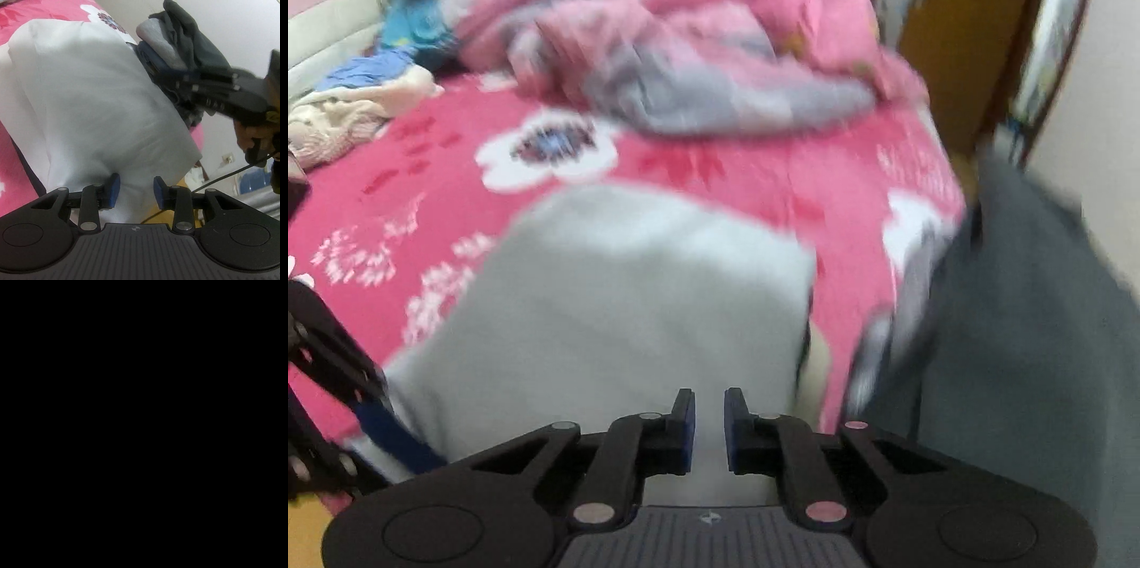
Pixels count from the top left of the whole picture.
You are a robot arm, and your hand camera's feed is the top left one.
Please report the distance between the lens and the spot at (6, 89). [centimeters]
approx. 10.4 centimeters
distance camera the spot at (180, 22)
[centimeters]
approx. 23.0 centimeters
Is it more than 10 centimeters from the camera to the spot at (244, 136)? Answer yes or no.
yes
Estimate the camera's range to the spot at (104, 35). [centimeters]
approx. 21.1 centimeters
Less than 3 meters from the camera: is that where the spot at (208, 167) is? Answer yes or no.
yes
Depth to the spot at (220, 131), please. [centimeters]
approx. 109.5 centimeters
